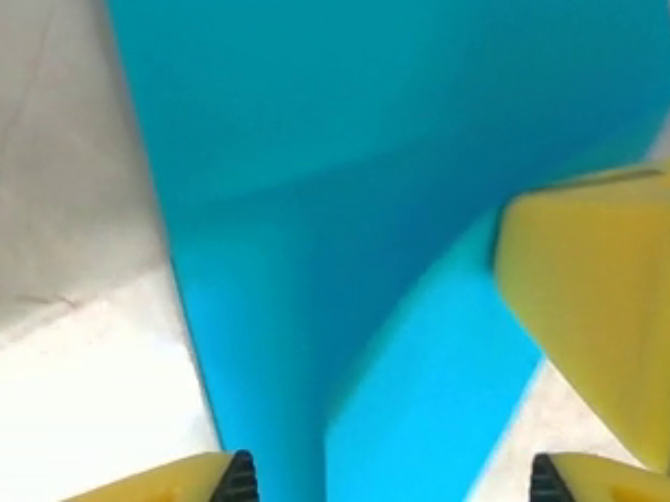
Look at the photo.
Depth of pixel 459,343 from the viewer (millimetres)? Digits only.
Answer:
152
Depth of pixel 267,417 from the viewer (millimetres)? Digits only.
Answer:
138
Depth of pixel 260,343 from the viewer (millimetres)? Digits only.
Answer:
133
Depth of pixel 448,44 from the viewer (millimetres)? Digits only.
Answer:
133
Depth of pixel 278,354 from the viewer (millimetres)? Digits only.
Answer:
135
